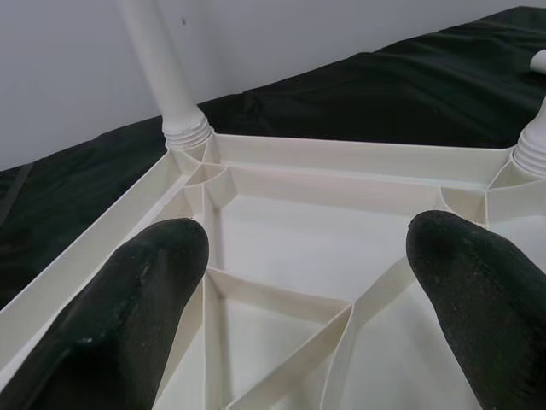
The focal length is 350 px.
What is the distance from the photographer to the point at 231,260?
25.5cm

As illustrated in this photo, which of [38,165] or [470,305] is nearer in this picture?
[470,305]

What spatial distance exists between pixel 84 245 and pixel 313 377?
0.673 feet

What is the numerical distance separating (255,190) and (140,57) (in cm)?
15.6

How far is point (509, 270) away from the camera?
6.5 centimetres

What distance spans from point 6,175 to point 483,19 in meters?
0.789

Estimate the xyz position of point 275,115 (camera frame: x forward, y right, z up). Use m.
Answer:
(0.445, 0.000, 0.114)

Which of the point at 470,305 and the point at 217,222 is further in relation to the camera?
the point at 217,222

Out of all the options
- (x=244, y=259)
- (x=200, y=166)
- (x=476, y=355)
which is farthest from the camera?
(x=200, y=166)

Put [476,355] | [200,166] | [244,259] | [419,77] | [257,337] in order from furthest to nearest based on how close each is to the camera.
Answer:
1. [419,77]
2. [200,166]
3. [244,259]
4. [257,337]
5. [476,355]

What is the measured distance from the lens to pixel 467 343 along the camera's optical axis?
0.078 meters

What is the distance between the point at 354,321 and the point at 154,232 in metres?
0.142

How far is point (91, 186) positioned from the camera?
397 millimetres

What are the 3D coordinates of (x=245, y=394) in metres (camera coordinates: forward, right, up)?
(0.166, -0.015, -0.091)

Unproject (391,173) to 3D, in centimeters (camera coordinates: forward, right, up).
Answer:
(30.7, 10.2, 2.7)

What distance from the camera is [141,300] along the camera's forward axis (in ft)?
0.208

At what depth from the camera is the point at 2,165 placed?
19.51 inches

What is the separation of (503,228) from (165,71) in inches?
11.78

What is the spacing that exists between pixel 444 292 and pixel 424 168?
0.224 meters

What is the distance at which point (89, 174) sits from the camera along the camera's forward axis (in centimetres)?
42.3

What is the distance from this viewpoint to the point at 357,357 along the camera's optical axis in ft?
0.604

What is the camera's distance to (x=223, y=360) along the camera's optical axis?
19.5 cm

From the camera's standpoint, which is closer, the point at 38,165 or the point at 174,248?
the point at 174,248
